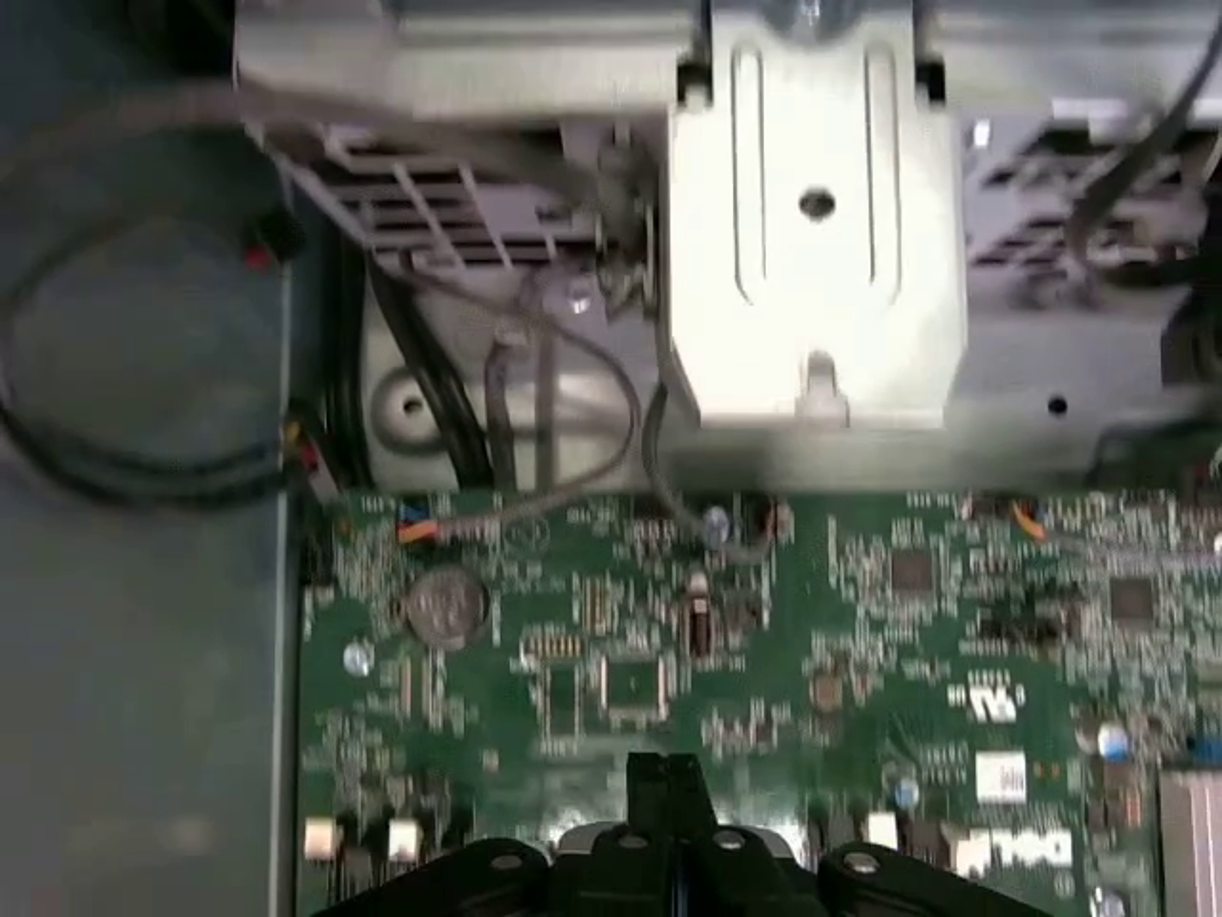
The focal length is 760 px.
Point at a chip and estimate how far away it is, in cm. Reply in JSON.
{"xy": [1131, 593], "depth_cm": 19.7}
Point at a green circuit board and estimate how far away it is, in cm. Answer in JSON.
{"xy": [944, 686], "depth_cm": 19.7}
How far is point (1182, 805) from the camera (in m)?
0.188
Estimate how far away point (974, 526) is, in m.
0.199
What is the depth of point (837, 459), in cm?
21.4
